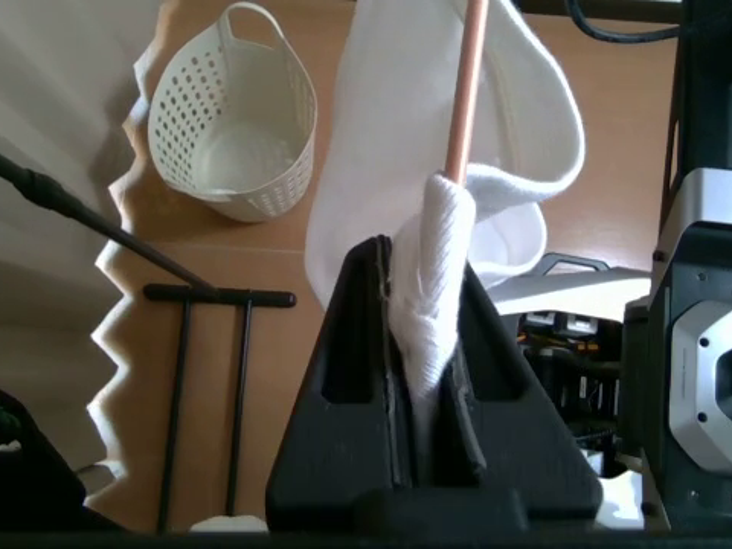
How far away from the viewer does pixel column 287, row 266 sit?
Around 1.338 m
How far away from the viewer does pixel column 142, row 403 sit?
Around 1.279 m
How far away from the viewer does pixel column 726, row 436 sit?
Around 0.386 m
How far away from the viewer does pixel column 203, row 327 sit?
Around 1.307 m
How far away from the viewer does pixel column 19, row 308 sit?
Around 1.006 m
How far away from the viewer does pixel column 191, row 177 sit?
Around 1.296 m
